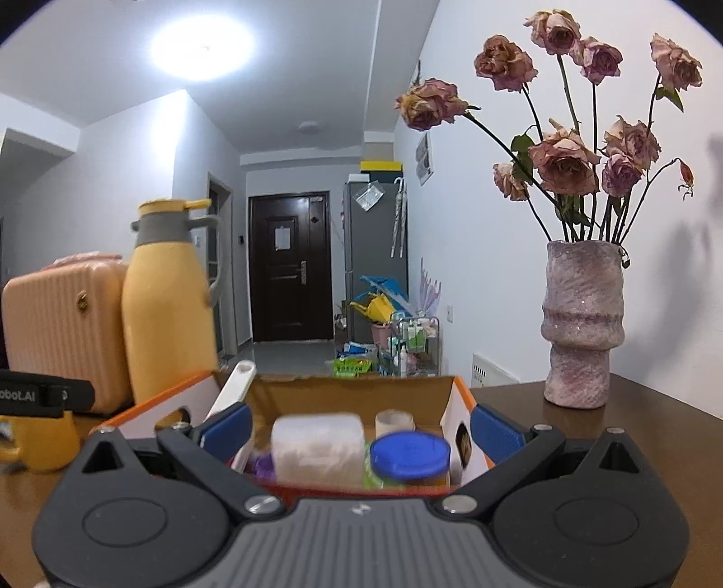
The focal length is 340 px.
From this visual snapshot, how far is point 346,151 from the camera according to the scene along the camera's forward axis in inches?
167.44

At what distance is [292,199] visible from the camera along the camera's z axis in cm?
455.7

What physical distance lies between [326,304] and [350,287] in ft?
5.719

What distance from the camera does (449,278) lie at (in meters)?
1.826

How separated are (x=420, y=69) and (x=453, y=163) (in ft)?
3.557

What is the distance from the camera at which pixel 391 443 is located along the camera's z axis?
0.276 meters

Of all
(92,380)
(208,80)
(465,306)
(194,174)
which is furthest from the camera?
(194,174)

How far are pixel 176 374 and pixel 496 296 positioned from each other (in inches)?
45.82

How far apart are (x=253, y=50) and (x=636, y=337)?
2.953m

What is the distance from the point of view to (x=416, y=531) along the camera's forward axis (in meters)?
0.048

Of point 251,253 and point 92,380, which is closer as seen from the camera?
point 92,380

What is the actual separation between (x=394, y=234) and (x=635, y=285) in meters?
2.603

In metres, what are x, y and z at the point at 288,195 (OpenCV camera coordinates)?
(-1.067, -1.892, 4.524)

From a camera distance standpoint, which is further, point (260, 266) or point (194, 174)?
point (260, 266)

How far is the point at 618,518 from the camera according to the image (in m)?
0.041

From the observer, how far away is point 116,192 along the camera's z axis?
2.270m

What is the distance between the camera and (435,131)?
1.811 m

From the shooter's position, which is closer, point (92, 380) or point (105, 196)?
point (92, 380)

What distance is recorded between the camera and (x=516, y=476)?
65mm

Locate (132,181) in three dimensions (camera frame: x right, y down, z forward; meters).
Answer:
(-2.054, -1.295, 2.275)

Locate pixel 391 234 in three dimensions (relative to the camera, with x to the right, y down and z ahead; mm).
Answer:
(256, -832, 2987)

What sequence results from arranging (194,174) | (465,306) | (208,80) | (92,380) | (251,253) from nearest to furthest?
(92,380), (465,306), (208,80), (194,174), (251,253)

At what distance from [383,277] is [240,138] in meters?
2.671
